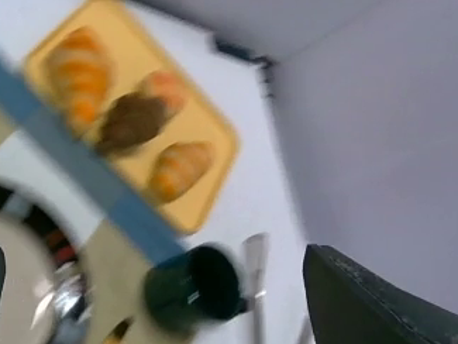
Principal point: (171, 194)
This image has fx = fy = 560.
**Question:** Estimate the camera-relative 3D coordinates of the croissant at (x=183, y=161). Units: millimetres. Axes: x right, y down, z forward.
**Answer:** 16, -42, 711

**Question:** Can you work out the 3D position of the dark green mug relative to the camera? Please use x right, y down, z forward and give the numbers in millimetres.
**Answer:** 9, 104, 595

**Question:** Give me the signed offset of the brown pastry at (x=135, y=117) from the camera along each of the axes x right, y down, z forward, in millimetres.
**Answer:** -41, -90, 654

